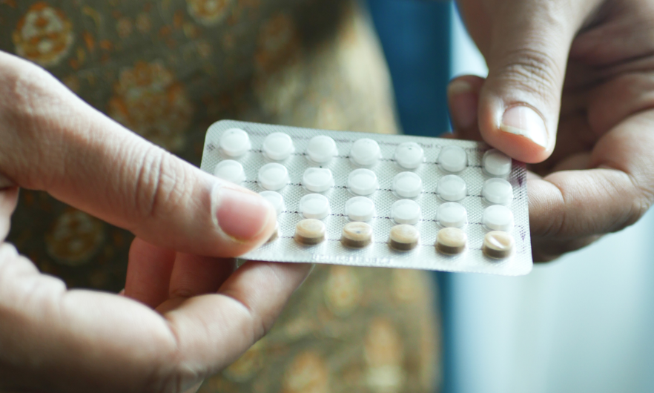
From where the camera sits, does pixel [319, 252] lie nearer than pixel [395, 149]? yes
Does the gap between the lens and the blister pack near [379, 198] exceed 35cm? no
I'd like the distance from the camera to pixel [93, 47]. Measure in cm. 17.4cm
